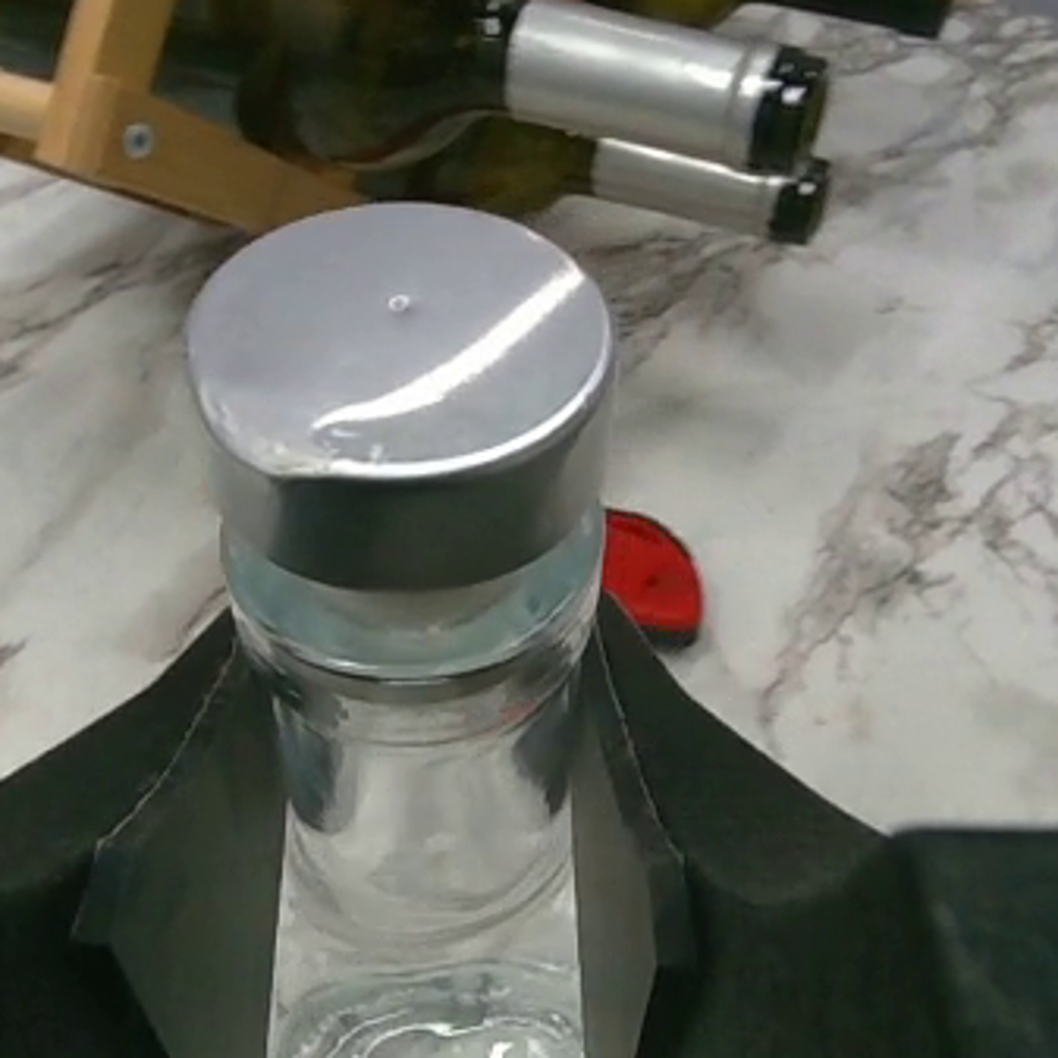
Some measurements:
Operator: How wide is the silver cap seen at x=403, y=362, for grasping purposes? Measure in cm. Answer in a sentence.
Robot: In reality, the silver cap seen at x=403, y=362 is 3.0 cm wide.
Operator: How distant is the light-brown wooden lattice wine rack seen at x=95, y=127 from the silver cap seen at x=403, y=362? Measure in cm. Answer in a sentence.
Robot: From the silver cap seen at x=403, y=362 to the light-brown wooden lattice wine rack seen at x=95, y=127 it is 19.2 cm.
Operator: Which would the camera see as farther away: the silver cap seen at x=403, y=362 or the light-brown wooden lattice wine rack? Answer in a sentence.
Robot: Of the silver cap seen at x=403, y=362 and the light-brown wooden lattice wine rack, the one with the larger depth is the light-brown wooden lattice wine rack.
